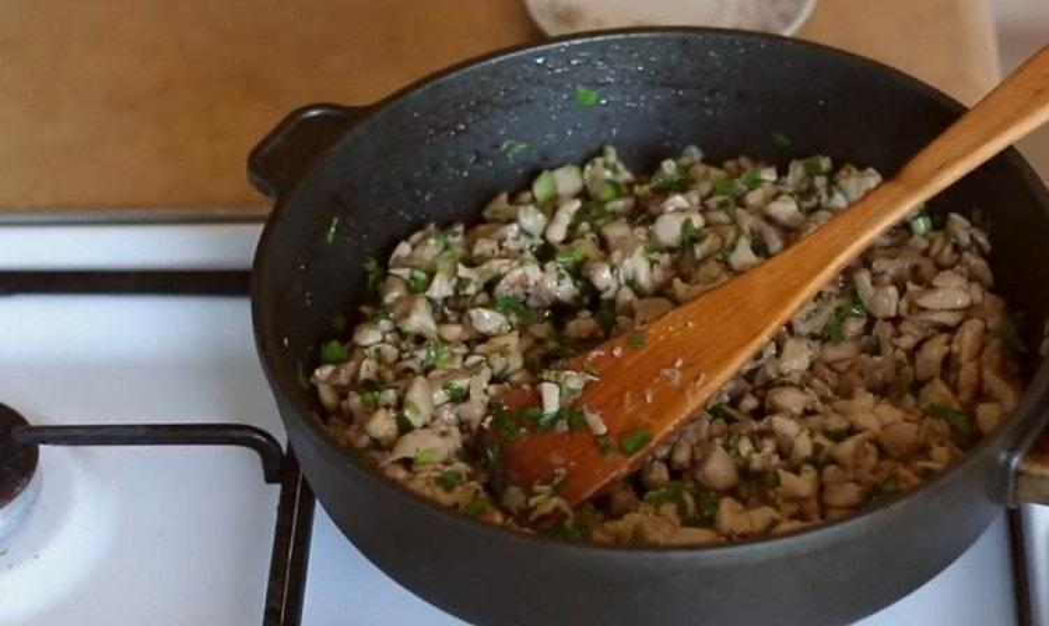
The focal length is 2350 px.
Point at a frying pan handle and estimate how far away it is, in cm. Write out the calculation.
Pixel: (298, 144)
Opposite edges: (252, 182), (368, 108)
Span in pixels = √((368 - 252)² + (182 - 108)²) = 138 px
Actual span ≈ 4.9 cm
Depth = focal length · actual span / span in pixels = 2350 · 4.9 / 138 = 83.4 cm
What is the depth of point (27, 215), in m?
0.906
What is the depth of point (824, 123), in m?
0.875
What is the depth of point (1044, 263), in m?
0.803
